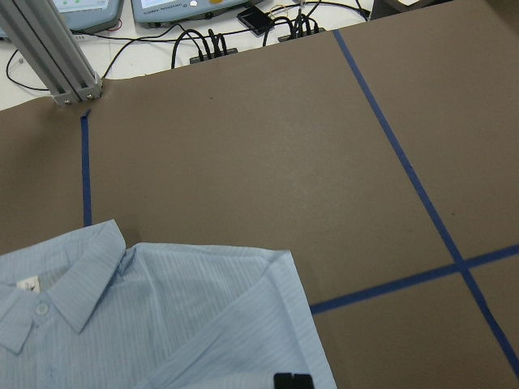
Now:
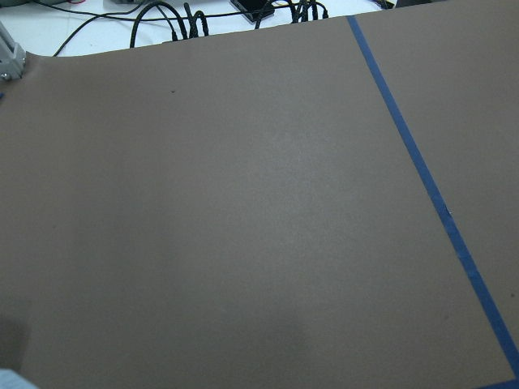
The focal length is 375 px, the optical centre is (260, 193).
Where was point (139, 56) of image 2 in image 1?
[182, 74]
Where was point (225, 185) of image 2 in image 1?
[258, 160]
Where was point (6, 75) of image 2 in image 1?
[90, 96]
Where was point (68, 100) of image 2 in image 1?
[137, 111]
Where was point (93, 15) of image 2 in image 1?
[129, 40]
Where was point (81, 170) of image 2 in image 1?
[156, 158]
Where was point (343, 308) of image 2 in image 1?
[343, 230]
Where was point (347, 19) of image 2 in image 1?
[333, 32]
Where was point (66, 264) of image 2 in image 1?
[158, 219]
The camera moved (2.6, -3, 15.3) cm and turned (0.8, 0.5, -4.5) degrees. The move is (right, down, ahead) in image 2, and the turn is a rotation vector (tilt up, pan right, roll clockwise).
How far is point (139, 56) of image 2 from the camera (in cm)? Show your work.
In image 1: (182, 74)
Lens distortion: small
Corrected for the turn = (182, 74) rotated by (-0.8, -0.5, 4.5) degrees = (188, 74)
Parallax in x = 188 − 139 = 49 px
Pixels from centre = 188 − 260 = -72 px
Depth = (focal length × move right − pixels from centre × move ahead) / parallax = (375 × 2.6 − (-72) × 15.3) / 49 = (975 − (-1101.6)) / 49 = 2076.6 / 49 = 42.4 cm
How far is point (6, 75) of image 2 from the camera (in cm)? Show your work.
In image 1: (90, 96)
Lens distortion: small
Corrected for the turn = (90, 96) rotated by (-0.8, -0.5, 4.5) degrees = (95, 88)
Parallax in x = 95 − 6 = 89 px
Pixels from centre = 95 − 260 = -165 px
Depth = (focal length × move right − pixels from centre × move ahead) / parallax = (375 × 2.6 − (-165) × 15.3) / 89 = (975 − (-2524.5)) / 89 = 3499.5 / 89 = 39.3 cm
